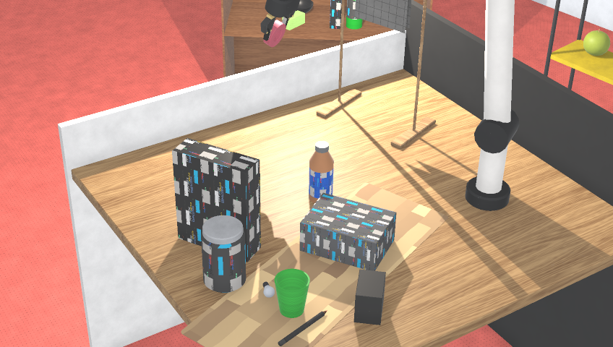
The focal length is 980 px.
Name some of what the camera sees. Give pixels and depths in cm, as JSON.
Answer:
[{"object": "jar", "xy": [223, 254], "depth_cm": 188.5}, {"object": "pen", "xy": [301, 328], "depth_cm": 185.2}]

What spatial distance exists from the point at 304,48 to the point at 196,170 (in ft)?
6.630

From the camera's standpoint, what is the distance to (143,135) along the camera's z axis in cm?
237.2

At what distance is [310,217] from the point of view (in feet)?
6.680

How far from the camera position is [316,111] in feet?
8.288

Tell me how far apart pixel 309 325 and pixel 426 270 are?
0.299 m

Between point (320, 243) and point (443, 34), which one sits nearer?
point (320, 243)

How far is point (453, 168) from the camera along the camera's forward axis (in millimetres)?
2333

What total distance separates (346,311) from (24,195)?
5.573 feet

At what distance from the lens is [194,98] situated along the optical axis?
240.3 cm

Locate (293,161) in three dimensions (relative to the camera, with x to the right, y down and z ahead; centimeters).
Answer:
(-3.2, -2.9, 234.8)

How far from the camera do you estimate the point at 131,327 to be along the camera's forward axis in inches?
104.56

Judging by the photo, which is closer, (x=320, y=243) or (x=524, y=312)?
(x=320, y=243)

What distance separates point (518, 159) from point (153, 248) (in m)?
0.909

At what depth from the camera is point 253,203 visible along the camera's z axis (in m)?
1.975

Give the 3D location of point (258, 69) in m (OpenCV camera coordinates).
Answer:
(-0.122, -0.264, 2.487)

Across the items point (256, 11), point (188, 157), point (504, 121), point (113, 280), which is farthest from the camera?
point (256, 11)

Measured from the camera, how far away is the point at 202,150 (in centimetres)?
196.9
